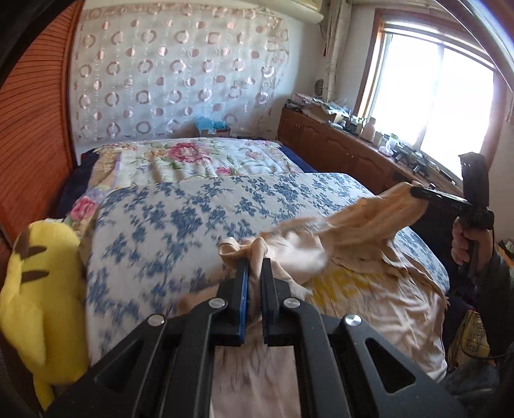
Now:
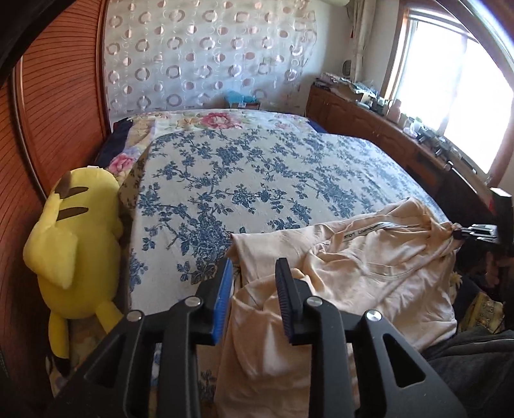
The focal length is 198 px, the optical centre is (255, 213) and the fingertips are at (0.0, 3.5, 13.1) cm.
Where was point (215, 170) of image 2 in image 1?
[168, 248]
